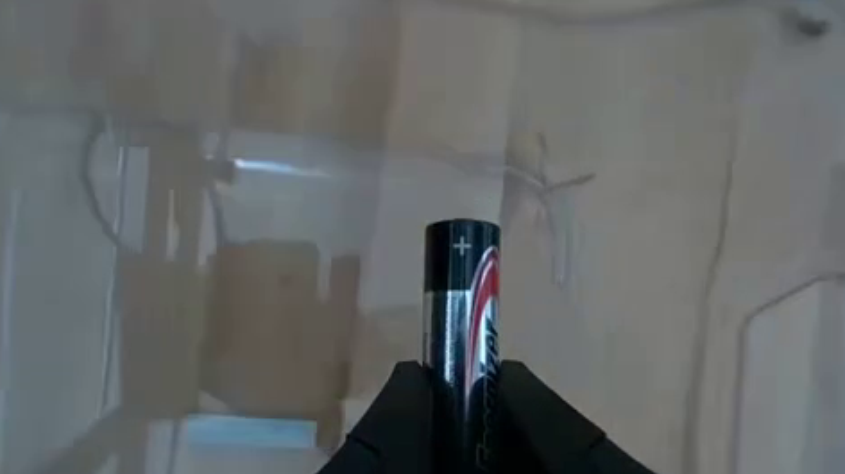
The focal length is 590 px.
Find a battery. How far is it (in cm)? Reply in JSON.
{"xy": [462, 347], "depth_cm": 9.3}
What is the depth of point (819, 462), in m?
0.23
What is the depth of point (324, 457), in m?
0.19
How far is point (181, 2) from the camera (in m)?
0.18
